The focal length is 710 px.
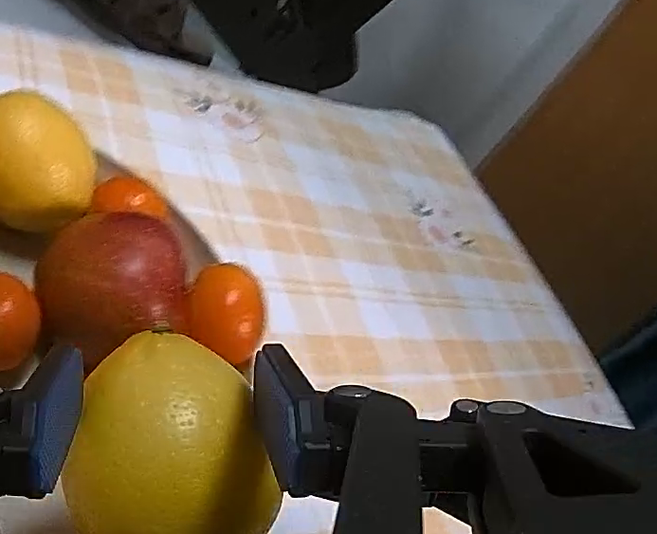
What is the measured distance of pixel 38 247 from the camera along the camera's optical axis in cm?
28.4

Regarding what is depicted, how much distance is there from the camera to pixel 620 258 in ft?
2.912

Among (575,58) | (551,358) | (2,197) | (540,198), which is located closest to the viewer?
(2,197)

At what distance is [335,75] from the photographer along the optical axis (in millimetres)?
1257

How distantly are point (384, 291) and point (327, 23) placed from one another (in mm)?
840

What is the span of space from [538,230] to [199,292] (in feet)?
2.342

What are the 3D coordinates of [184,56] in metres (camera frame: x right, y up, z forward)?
(-0.294, 0.440, 1.413)

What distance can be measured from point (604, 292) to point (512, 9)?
0.668m

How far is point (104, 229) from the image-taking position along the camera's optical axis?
242 millimetres

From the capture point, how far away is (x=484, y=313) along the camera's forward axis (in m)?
0.490

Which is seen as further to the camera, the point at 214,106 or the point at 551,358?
the point at 551,358

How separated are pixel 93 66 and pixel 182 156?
3.31 inches

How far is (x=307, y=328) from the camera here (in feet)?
1.209

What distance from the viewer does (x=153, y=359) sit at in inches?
6.05

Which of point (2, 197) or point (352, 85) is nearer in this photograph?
point (2, 197)

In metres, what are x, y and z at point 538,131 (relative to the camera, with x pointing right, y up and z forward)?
(0.268, 0.161, 0.854)

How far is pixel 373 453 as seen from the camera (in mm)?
93

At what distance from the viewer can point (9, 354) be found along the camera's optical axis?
223mm

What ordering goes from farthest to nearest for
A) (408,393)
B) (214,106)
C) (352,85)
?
(352,85) → (214,106) → (408,393)

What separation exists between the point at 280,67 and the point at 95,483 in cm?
120.0

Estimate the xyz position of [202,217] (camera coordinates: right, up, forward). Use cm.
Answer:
(-6.8, 2.6, 37.5)

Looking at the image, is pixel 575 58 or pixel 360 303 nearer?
pixel 360 303

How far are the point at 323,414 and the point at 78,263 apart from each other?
0.481 ft
